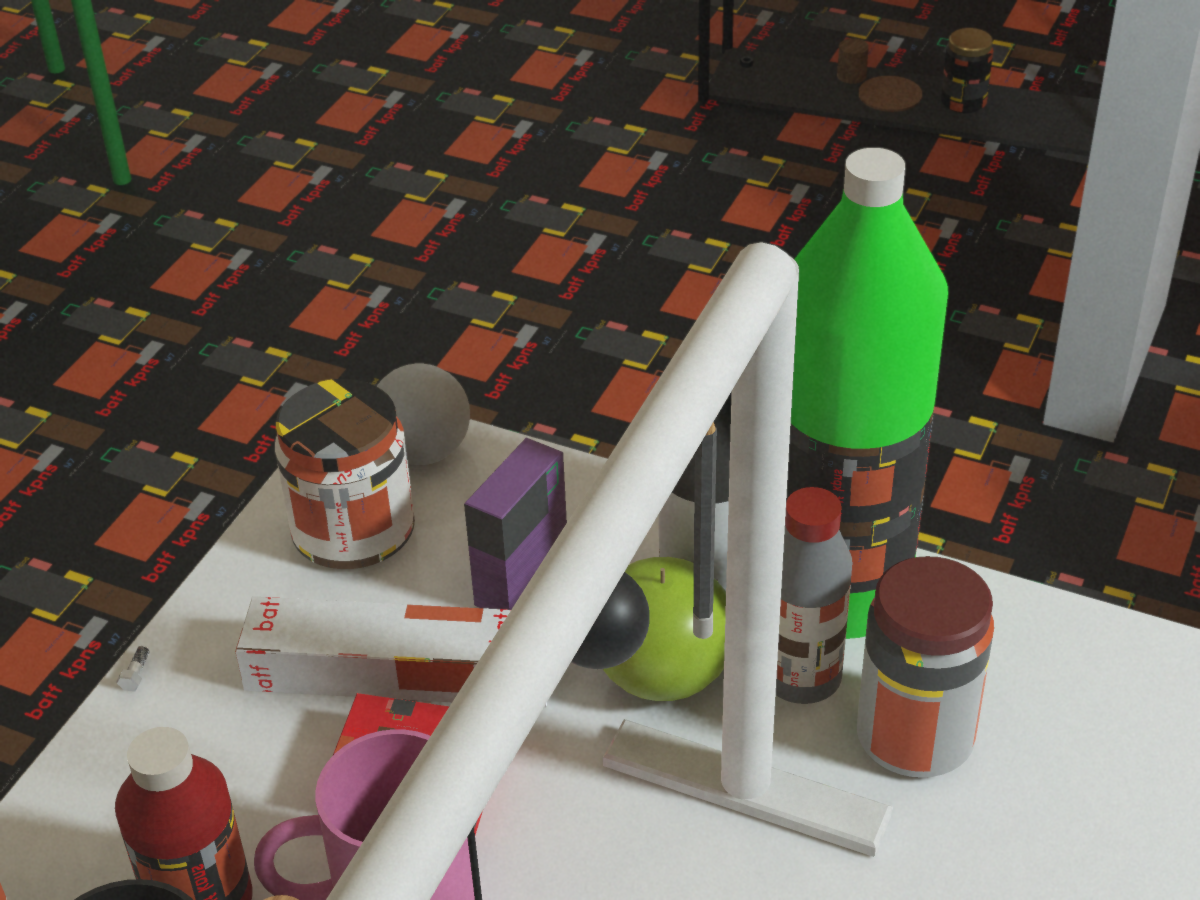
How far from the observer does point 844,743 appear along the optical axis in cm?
110.0

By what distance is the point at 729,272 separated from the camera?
2.671 feet

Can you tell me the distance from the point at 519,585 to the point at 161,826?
0.960 ft

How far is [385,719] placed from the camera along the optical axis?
1085 mm

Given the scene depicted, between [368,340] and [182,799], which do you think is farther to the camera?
[368,340]

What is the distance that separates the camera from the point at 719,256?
2851 mm

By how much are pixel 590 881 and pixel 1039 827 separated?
0.812 feet

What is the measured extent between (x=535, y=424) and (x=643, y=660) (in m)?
1.52

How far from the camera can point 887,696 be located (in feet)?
3.42

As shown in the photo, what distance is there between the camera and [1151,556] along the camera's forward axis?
237.6cm

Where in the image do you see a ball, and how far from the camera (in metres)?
(428, 411), 1.237 metres

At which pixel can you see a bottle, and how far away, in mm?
(180, 820), 954 mm

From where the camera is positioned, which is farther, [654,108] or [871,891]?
[654,108]

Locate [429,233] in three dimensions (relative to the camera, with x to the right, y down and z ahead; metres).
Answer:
(-0.258, -0.327, 2.912)

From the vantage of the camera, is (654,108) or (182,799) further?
(654,108)

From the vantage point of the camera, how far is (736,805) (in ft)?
3.48

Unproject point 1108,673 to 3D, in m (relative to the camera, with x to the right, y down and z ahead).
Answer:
(0.299, 0.131, 1.133)

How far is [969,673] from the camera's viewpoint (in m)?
1.02

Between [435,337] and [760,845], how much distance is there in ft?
5.74
